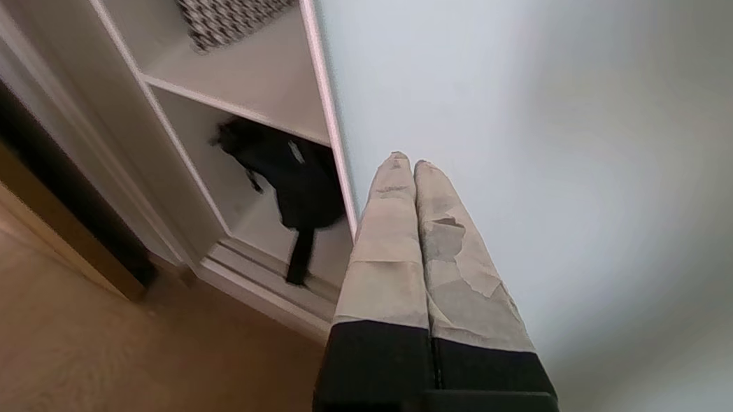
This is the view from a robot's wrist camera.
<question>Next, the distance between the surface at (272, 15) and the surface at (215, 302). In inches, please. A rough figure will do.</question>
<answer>They're about 26in apart.</answer>
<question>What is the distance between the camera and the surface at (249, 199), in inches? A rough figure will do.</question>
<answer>That's 43in.</answer>
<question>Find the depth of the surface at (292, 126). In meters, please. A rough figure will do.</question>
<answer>Estimated at 0.61m.</answer>
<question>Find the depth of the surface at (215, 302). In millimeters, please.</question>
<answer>Looks like 1060mm.</answer>
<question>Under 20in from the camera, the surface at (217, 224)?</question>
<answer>nope</answer>
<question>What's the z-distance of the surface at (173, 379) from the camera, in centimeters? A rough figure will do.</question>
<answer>Approximately 95cm.</answer>
